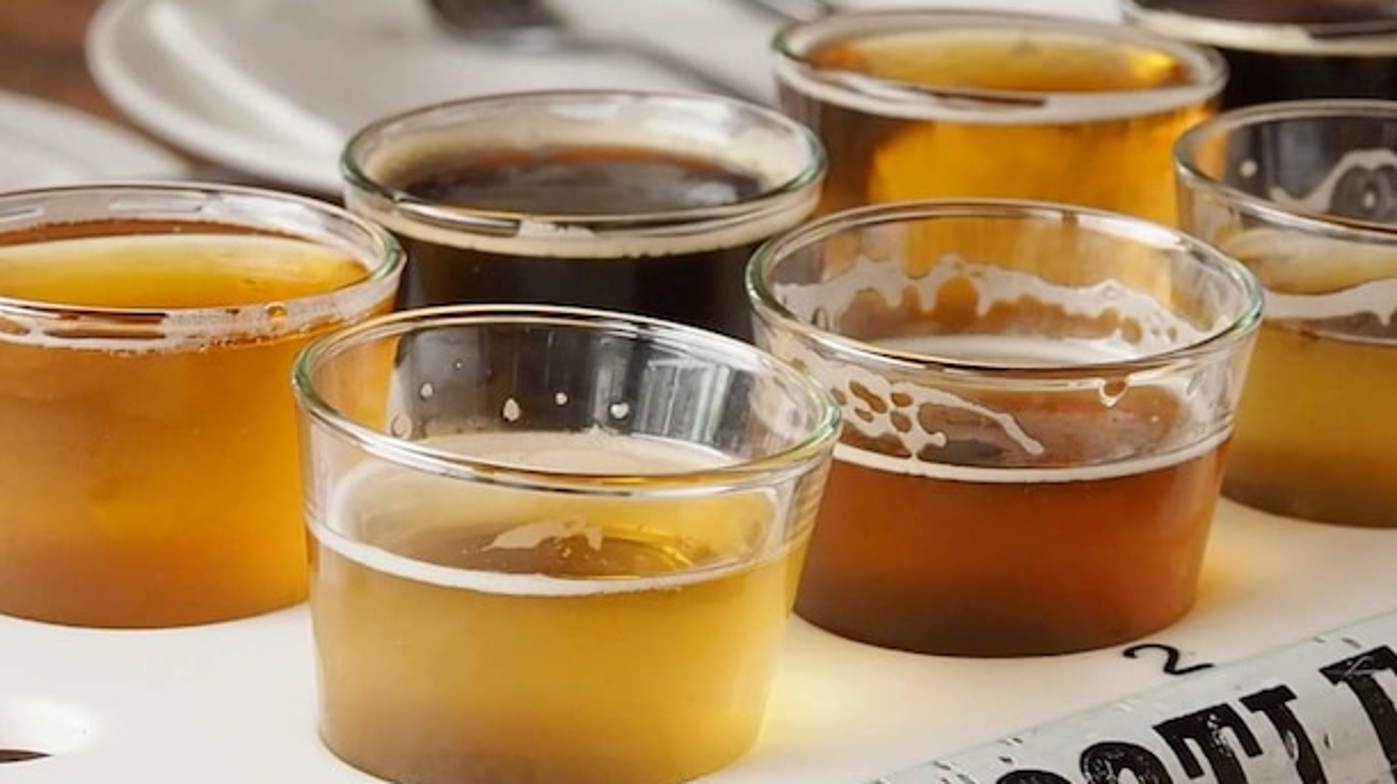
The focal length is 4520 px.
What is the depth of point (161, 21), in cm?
100.0
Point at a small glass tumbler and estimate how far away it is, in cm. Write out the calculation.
Position in the image: (552, 545)
Endpoints: (314, 609), (826, 467)
Span in pixels = √((826 - 314)² + (609 - 467)²) = 531 px
Actual span ≈ 7.2 cm
Depth = focal length × actual span / span in pixels = 4520 × 7.2 / 531 = 61.3 cm
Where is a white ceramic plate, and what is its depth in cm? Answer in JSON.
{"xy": [373, 35], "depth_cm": 105.9}
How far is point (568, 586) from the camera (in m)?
0.60
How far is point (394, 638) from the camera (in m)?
0.61
